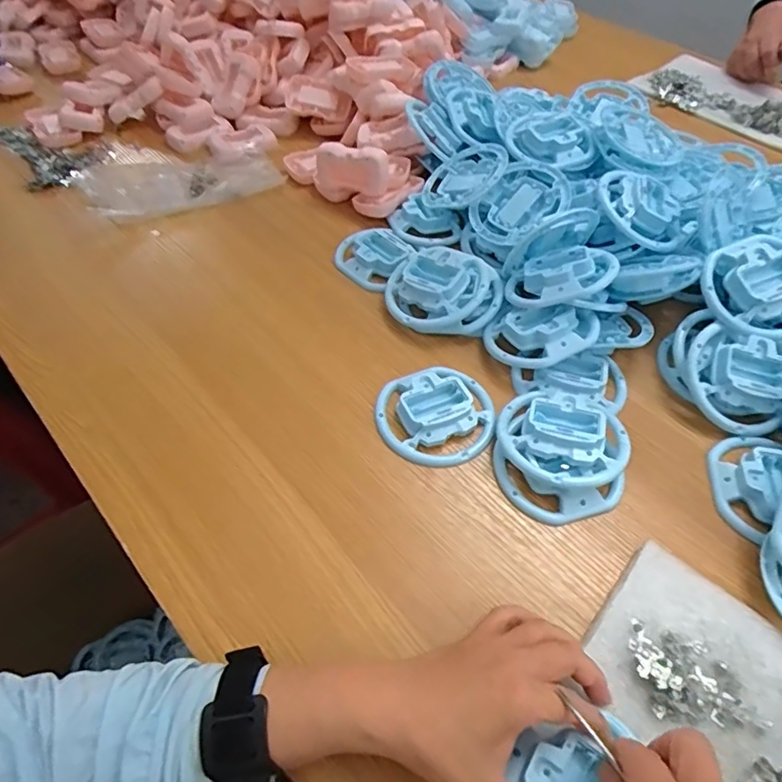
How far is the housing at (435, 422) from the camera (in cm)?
47.4
